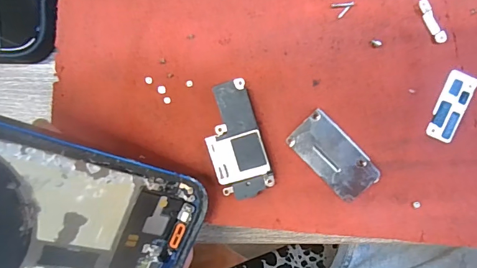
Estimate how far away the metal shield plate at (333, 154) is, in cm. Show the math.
Endpoints: (300, 123), (366, 189)
True size ≈ 3.1 cm
Apparent size = sqrt((366 - 300)^2 + (189 - 123)^2) = 93 px
Focal length ≈ 390 px
Depth = focal length * true size / apparent size = 390 * 3.1 / 93 = 13.0 cm
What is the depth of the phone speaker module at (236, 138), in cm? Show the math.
Endpoints: (216, 85), (251, 198)
True size ≈ 4.0 cm
Apparent size = sqrt((251 - 216)^2 + (198 - 85)^2) = 118 px
Depth = focal length * true size / apparent size = 390 * 4.0 / 118 = 13.2 cm
